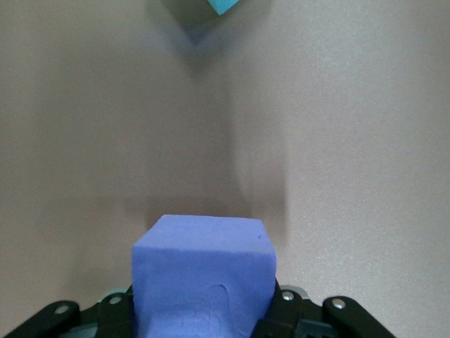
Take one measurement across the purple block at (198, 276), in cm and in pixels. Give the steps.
Physical span ~ 5.9 cm
Endpoints: (132, 276), (275, 276)
Apparent span = 275 - 132 = 143 px
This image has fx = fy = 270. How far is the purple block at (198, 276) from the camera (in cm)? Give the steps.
Distance = focal length * physical span / apparent span = 270 * 5.9 / 143 = 11.1 cm
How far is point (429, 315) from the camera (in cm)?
17.0
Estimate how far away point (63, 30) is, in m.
0.194
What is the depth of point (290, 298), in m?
0.111
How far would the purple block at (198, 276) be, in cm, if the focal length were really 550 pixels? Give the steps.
Distance = focal length * physical span / apparent span = 550 * 5.9 / 143 = 22.7 cm
